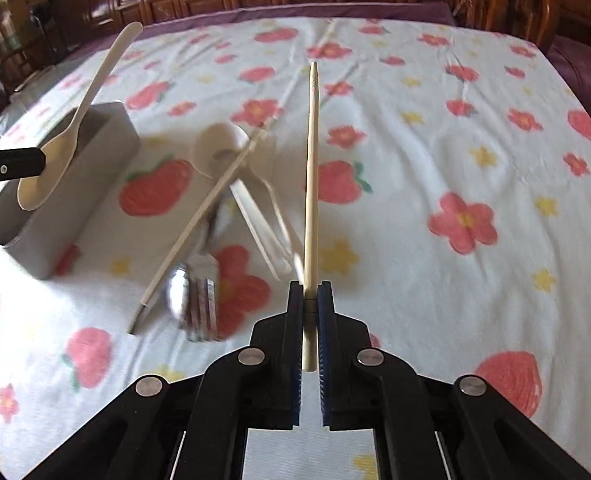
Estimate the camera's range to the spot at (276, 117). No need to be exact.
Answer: 33 centimetres
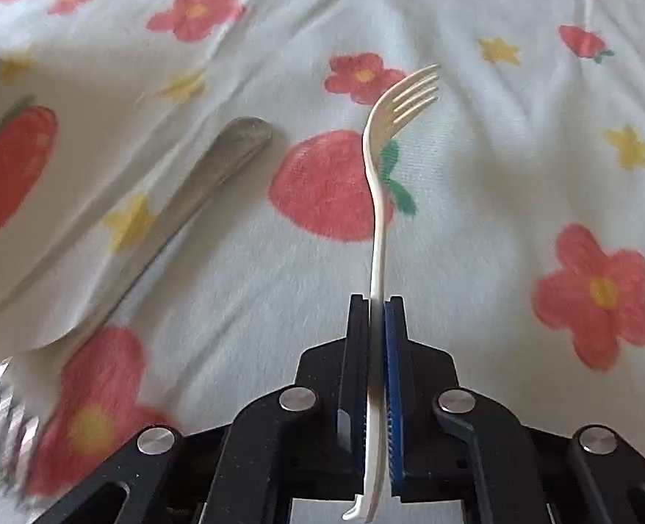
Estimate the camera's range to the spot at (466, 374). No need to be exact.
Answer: 13 centimetres
